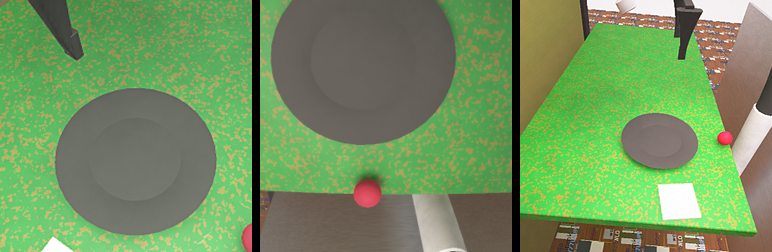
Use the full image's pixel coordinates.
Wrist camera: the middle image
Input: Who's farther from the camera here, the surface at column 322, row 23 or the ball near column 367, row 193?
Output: the ball near column 367, row 193
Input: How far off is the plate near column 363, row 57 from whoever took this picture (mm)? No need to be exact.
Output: 358 mm
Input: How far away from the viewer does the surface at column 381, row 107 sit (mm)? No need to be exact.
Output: 392 mm
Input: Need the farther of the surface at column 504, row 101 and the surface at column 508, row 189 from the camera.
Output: the surface at column 508, row 189
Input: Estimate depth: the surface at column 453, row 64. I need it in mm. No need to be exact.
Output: 361 mm
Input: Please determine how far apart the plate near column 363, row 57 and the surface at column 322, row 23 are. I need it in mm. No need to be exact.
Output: 65 mm
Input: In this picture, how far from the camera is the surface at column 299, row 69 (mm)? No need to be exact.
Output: 352 mm
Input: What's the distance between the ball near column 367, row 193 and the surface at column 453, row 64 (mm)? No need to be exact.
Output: 218 mm
